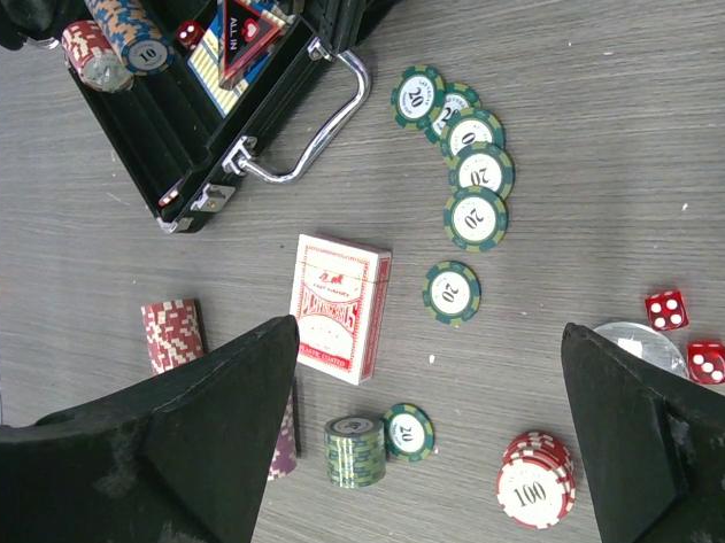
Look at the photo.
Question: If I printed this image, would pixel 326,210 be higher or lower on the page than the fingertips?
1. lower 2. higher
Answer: 2

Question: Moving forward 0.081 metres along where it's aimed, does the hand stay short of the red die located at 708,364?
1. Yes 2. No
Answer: 2

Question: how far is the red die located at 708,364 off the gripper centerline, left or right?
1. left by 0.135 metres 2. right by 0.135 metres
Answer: 2

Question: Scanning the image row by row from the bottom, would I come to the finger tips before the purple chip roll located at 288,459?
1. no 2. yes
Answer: 1

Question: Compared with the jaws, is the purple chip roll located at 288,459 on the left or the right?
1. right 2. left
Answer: 2

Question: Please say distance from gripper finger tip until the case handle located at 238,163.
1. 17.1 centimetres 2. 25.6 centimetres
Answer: 2

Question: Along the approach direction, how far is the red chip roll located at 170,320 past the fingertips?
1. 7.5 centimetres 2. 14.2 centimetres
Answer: 2

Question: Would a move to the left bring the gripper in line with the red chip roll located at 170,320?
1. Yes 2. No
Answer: 1

